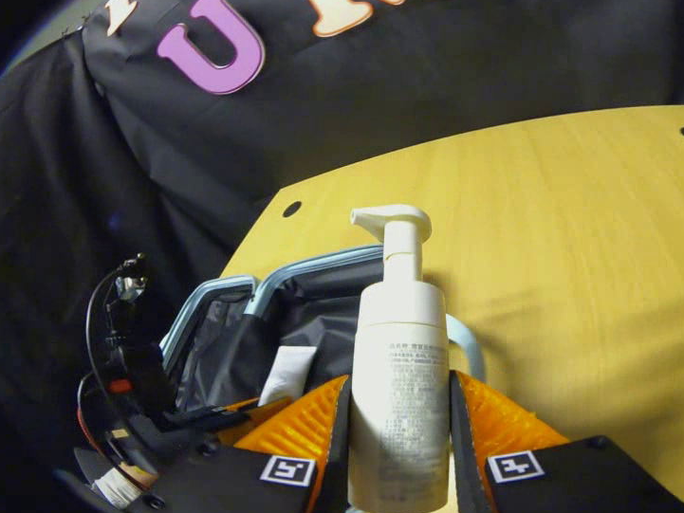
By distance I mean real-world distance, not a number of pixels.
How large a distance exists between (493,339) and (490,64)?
0.546 metres

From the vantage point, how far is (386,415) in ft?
0.351

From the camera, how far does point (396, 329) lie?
0.422 feet

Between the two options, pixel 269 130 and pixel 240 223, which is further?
pixel 240 223

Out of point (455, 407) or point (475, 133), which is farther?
point (475, 133)

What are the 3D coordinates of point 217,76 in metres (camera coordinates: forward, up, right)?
(0.541, 0.459, -0.314)

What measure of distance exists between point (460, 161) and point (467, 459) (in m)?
0.540

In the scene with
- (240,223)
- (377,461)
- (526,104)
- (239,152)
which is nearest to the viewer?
(377,461)

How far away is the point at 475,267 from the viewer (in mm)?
333

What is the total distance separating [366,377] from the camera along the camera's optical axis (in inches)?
4.80

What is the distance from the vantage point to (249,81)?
546 millimetres

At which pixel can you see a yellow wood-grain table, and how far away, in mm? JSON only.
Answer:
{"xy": [628, 264], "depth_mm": 211}

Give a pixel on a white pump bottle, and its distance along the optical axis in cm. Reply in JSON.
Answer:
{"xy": [398, 376], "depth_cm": 11.6}

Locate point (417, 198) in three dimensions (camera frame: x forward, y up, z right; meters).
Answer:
(0.487, 0.110, 0.125)

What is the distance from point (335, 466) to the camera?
2.90 inches

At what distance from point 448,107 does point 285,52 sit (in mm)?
368

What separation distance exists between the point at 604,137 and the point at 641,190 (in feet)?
0.565

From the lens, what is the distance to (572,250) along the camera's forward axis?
267mm

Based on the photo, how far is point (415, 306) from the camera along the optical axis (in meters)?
0.134
